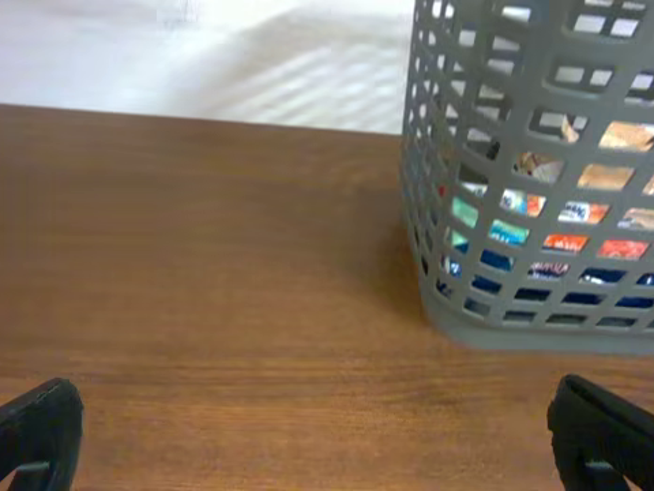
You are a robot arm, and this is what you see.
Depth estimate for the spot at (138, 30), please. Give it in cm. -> 54.1 cm.
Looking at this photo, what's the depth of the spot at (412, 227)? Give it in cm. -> 40.1 cm.
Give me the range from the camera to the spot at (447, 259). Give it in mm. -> 310 mm.
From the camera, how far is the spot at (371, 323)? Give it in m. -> 0.347 m.
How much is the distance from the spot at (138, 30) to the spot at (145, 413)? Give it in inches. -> 18.5 in.
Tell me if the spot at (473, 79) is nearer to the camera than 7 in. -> Nope.
